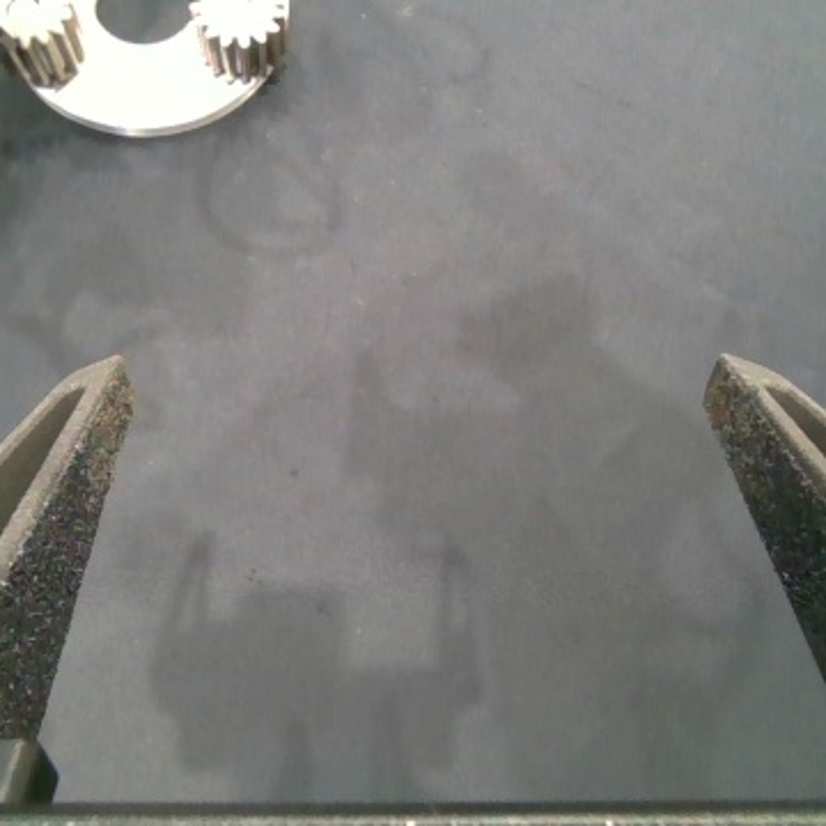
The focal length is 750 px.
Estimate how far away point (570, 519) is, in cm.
32.1
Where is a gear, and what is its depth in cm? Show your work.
Location: (255, 53)
Edges: (203, 41), (285, 41)
Span in the image = 285 − 203 = 82 px
True span ≈ 3.7 cm
Depth = focal length × true span / span in the image = 750 × 3.7 / 82 = 33.8 cm
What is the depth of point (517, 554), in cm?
31.7
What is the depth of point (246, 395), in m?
0.325
